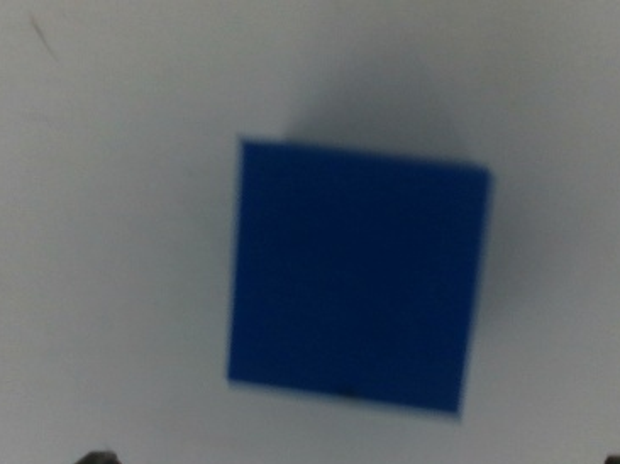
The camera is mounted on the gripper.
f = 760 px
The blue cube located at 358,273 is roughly 49 mm across.
